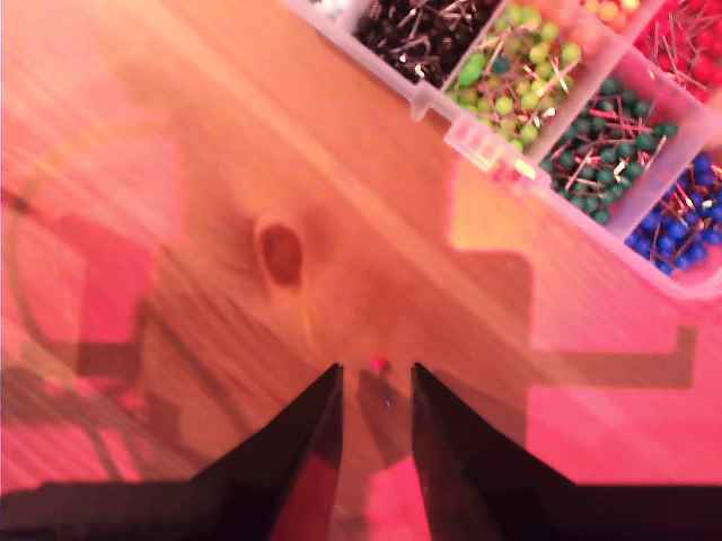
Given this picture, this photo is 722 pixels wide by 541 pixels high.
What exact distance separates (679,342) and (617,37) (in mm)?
78

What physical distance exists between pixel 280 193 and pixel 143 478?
0.09m

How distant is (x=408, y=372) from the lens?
0.455 ft

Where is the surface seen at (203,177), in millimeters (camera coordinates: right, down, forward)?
(-42, -25, 131)

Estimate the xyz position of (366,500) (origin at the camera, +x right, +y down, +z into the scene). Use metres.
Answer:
(-0.001, 0.065, 0.147)

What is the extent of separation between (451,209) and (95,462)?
0.408ft

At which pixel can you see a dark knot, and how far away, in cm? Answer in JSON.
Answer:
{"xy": [279, 251], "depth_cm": 13.4}

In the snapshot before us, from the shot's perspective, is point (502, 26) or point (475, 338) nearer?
point (502, 26)

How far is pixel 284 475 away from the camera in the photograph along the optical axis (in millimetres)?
80

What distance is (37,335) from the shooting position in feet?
0.47

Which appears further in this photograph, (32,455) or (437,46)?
(32,455)

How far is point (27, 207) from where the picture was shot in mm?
135

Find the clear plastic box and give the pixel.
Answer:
[496,152]

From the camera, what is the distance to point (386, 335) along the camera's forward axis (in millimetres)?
137

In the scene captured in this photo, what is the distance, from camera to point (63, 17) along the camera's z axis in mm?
126

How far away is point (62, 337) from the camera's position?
0.14 metres

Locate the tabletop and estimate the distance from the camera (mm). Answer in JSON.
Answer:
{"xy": [170, 135], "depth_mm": 130}

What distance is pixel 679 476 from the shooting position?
0.461 feet
